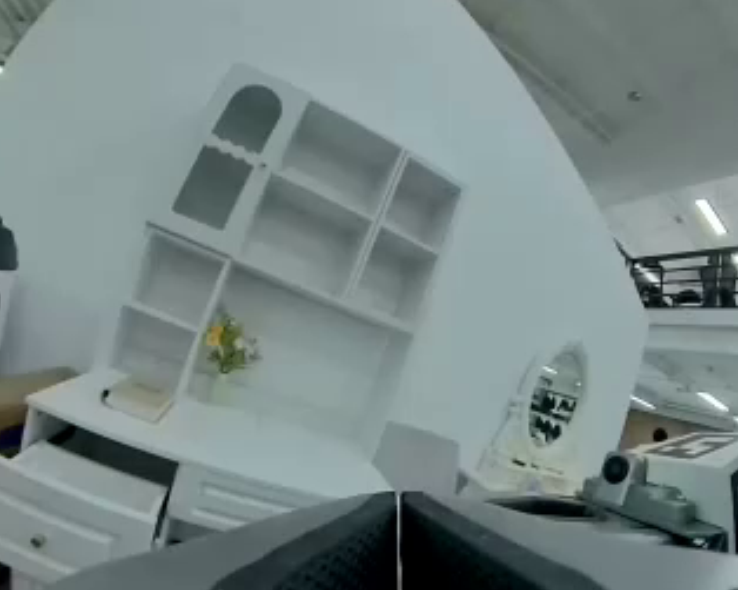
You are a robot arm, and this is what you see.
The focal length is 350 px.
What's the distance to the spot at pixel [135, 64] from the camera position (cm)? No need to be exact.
Looks like 129 centimetres.
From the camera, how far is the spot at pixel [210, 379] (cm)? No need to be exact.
I'd say 124 centimetres.
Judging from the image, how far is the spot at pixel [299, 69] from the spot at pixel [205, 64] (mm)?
I get 415 millimetres.
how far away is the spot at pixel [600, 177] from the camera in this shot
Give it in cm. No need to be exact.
Looks like 537 centimetres.
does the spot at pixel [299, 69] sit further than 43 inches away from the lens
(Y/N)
Y
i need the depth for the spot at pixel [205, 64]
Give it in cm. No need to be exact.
Somewhere near 137 centimetres.
